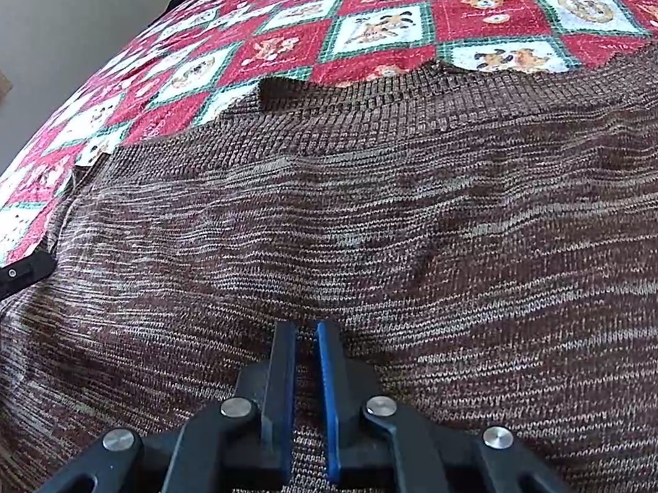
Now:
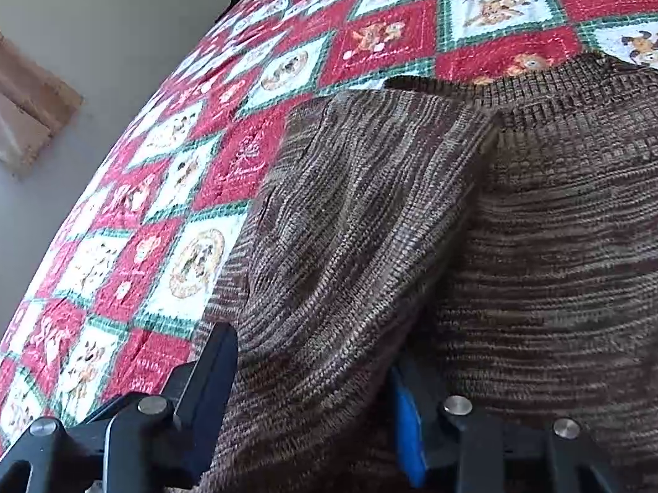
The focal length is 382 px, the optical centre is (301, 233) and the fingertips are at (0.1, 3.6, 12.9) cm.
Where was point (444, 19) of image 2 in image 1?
[331, 37]
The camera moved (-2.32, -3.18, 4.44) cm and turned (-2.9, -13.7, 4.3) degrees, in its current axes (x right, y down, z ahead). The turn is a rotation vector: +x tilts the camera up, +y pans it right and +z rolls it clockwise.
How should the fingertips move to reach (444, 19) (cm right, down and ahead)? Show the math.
Match in image 1: (331, 37)
Lens distortion: too large to triangulate
Depth ≈ 23.3 cm
Right of the camera ≈ 10.5 cm
Down from the camera ≈ -15.7 cm
From the fingertips = (right, down, depth) - fingertips = (10.5, -15.7, 23.3) - (0.1, 3.6, 12.9) = (10.4, -19.3, 10.4) cm
Is that point where the fingertips would close? no
